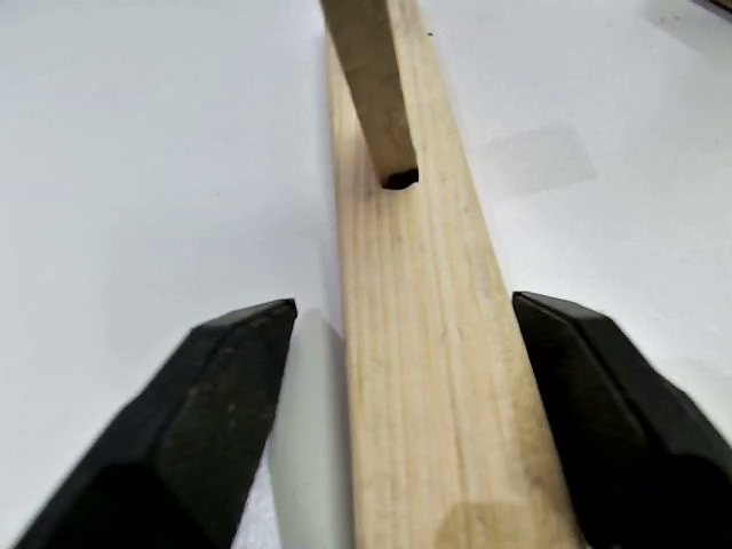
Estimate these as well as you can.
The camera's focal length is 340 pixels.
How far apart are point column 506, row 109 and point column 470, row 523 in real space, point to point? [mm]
140 millimeters or so.
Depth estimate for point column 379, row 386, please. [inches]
2.9 inches, roughly.
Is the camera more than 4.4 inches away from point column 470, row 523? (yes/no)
No
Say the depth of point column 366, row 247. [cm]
Maybe 8.7 centimeters.
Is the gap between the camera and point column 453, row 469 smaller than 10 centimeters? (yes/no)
Yes
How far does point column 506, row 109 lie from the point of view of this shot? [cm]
13.7 centimeters, roughly.
